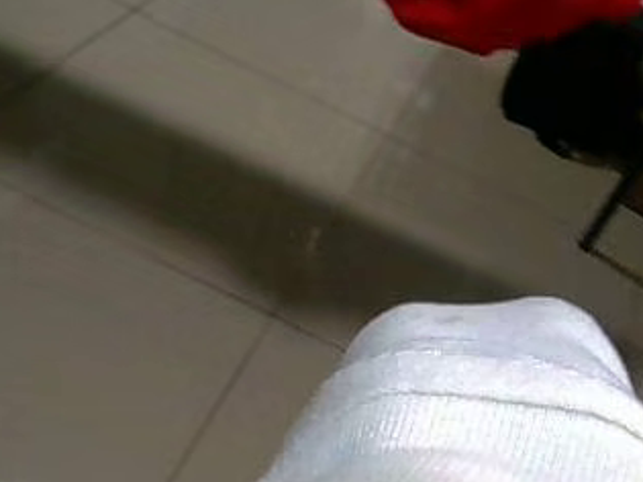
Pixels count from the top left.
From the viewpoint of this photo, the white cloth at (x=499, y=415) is 0.09 meters away.
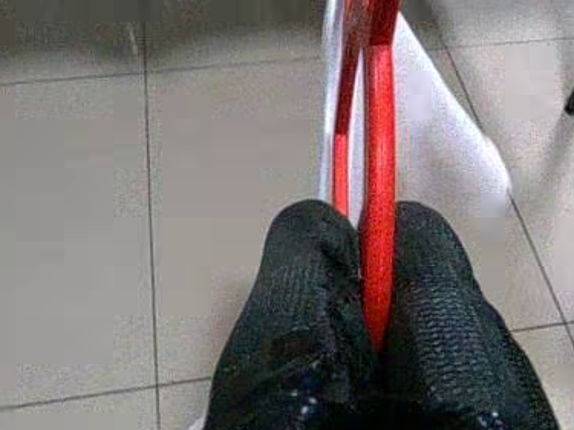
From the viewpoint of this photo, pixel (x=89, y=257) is 0.90 meters away.
